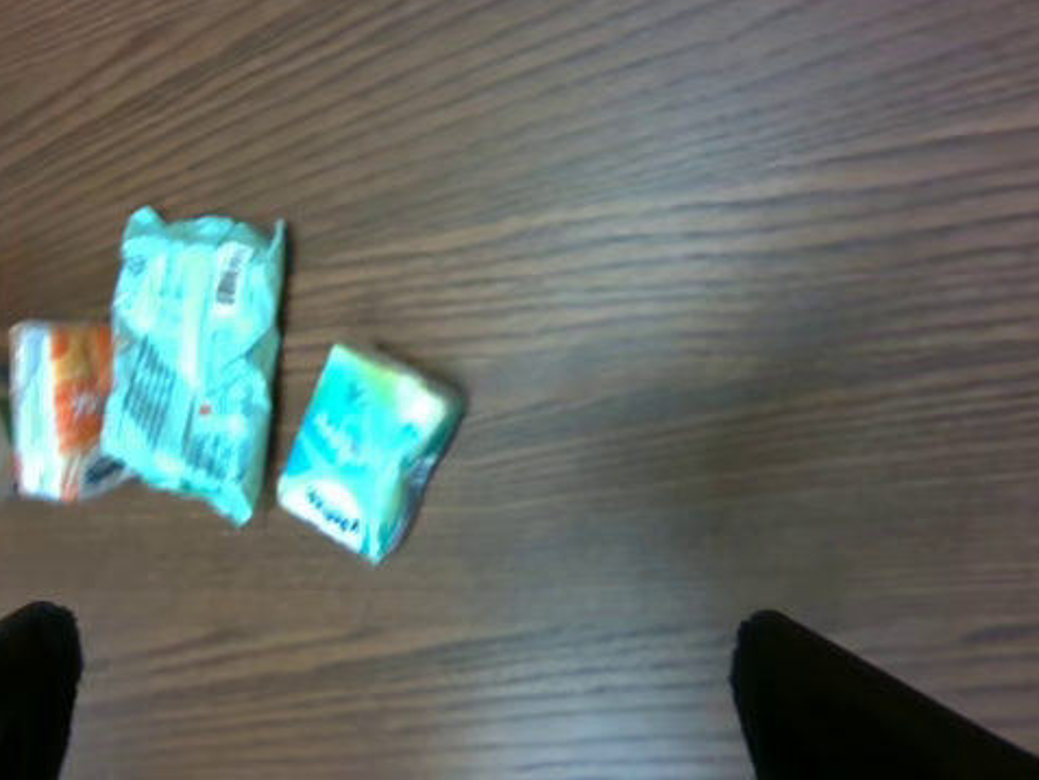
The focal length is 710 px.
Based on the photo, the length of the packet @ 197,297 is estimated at 12.1 centimeters.
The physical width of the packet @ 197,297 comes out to 6.8 centimeters.
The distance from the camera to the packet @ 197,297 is 30.2 centimeters.
